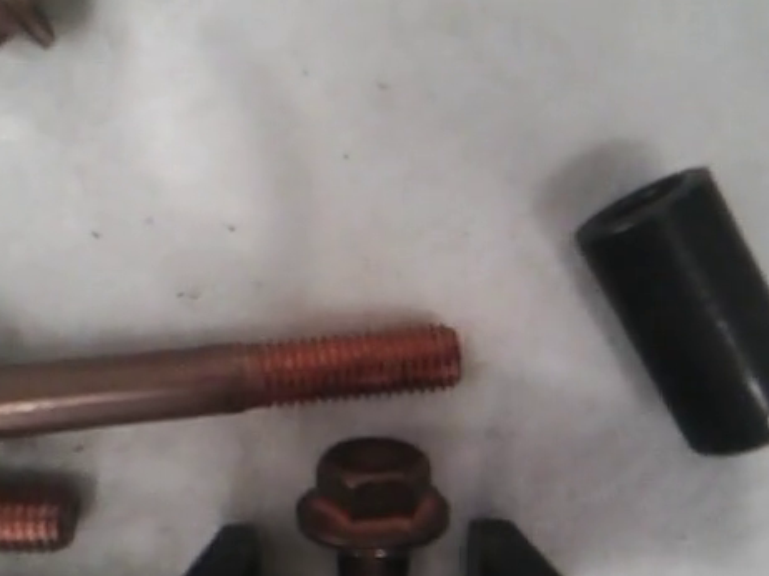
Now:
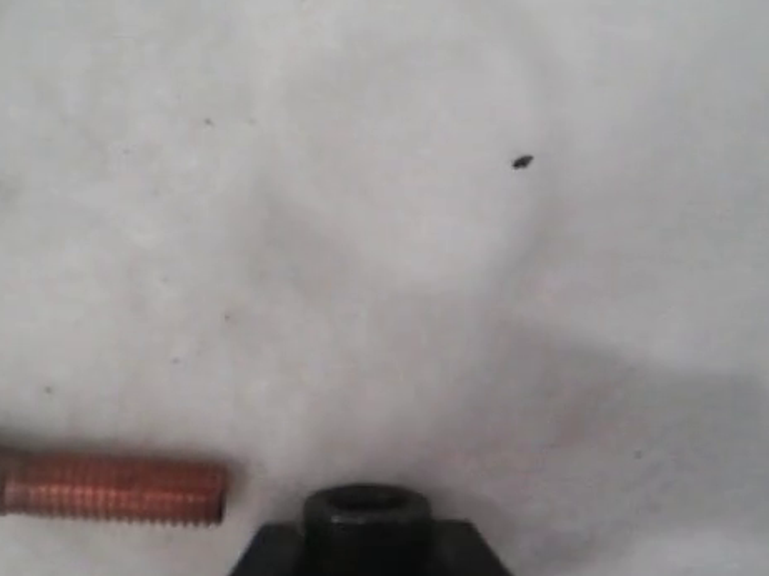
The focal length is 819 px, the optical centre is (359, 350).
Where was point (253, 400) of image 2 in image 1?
[447, 178]
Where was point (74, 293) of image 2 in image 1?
[228, 126]
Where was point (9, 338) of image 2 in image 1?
[180, 197]
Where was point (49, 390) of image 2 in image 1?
[237, 238]
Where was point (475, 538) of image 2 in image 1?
on the gripper
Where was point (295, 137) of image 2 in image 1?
out of view
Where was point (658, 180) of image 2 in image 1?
out of view
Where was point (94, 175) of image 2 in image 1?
out of view
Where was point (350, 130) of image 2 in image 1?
out of view
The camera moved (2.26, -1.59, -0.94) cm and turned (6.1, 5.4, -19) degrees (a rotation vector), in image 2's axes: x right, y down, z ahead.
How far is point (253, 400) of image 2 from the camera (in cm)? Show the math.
In image 1: (447, 178)
Lens distortion: small
Corrected for the turn = (447, 178) rotated by (-6.1, -5.4, 19) degrees = (406, 291)
Parallax in x = 406 - 253 = 153 px
Pixels from centre = 406 - 359 = 47 px
Depth = (focal length × move right - pixels from centre × move ahead) / parallax = (819 × 2.26 - 47 × (-0.94)) / 153 = (1850.94 - (-44.18)) / 153 = 1895.12 / 153 = 12.4 cm
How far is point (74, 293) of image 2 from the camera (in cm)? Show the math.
In image 1: (228, 126)
Lens distortion: small
Corrected for the turn = (228, 126) rotated by (-6.1, -5.4, 19) degrees = (219, 171)
Parallax in x = 219 - 74 = 145 px
Pixels from centre = 219 - 359 = -140 px
Depth = (focal length × move right - pixels from centre × move ahead) / parallax = (819 × 2.26 - (-140) × (-0.94)) / 145 = (1850.94 - 131.6) / 145 = 1719.34 / 145 = 11.9 cm
